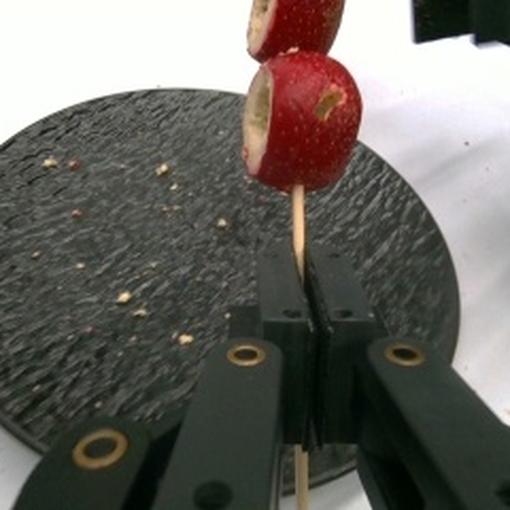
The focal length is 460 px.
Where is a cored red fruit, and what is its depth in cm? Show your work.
Position in the image: (302, 103)
Edge pixels: (301, 54), (301, 183)
Size in the image = 183 - 54 = 129 px
Actual size ~ 2.6 cm
Depth = focal length * actual size / size in the image = 460 * 2.6 / 129 = 9.3 cm
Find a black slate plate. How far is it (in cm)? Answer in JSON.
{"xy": [60, 236], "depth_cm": 18.8}
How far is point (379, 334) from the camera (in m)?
0.078
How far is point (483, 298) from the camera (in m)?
0.224
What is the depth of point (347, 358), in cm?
7.8
